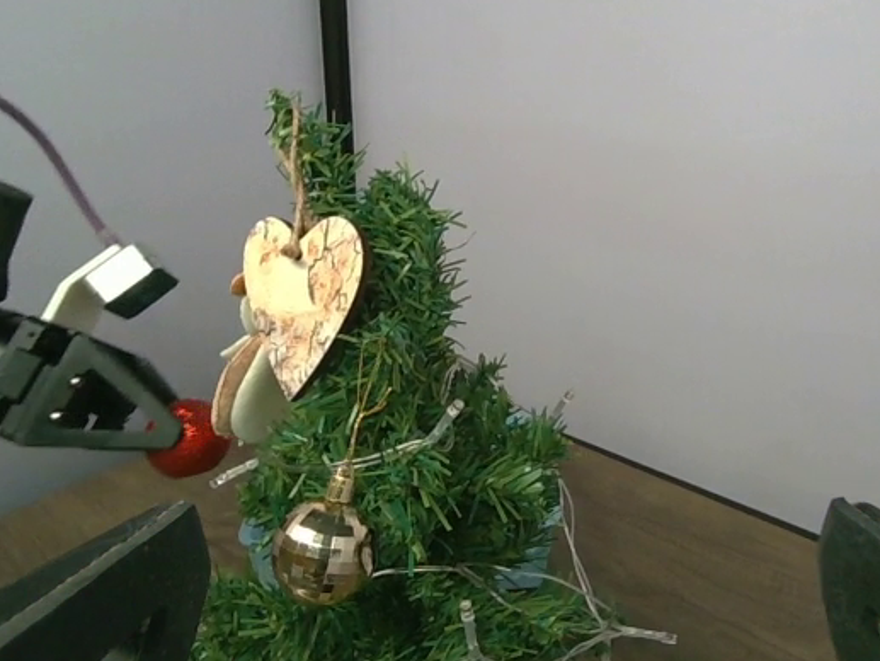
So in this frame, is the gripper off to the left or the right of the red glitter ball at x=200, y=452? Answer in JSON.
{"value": "right"}
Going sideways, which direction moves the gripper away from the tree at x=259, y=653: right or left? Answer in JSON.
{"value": "right"}
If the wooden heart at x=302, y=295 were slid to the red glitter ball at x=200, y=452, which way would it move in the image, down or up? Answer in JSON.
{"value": "down"}
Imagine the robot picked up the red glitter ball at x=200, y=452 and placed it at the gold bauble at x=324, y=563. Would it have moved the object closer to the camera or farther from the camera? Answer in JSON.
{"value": "closer"}
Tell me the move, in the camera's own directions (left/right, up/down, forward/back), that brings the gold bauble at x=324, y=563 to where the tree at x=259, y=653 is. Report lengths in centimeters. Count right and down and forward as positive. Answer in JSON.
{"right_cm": -5.2, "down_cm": 7.4, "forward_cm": 7.9}
